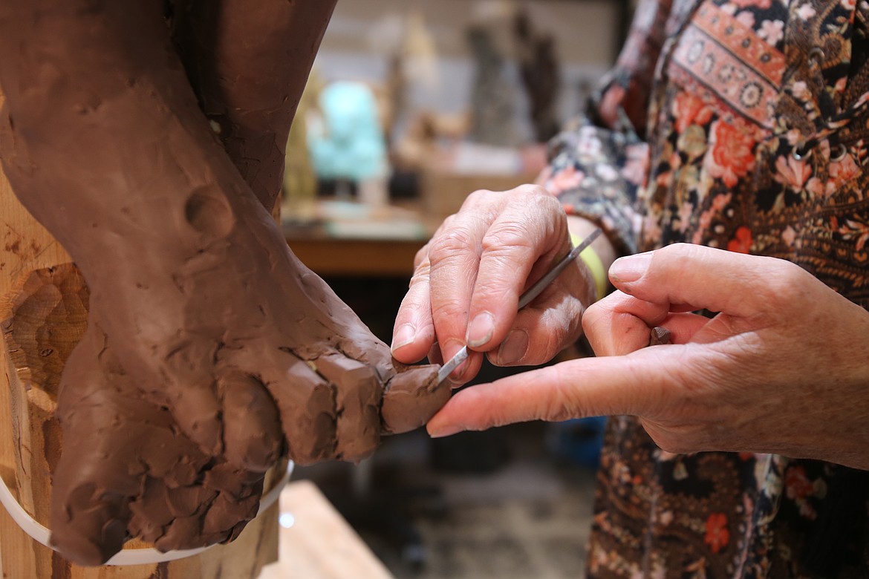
When you look at this picture and think about how far things are from the camera, which would you say is nearer, the blue object in background at 348,134 or the metal sculpting tool at 524,298? Use a full sentence.
Answer: When the blue object in background at 348,134 and the metal sculpting tool at 524,298 are compared by distance to the camera, the closer is the metal sculpting tool.
Judging by the image, how wide do you think the blue object in background at 348,134 is? Round it. Use a full sentence.
Answer: From the image, the width of the blue object in background at 348,134 is estimated at 13 centimetres.
Tell me the distance between the blue object in background at 348,134 and the yellow wristband at 593,266. Round it. Use a full sentence.
Answer: In the real scene, the blue object in background at 348,134 and the yellow wristband at 593,266 are separated by 81 centimetres, point to point.
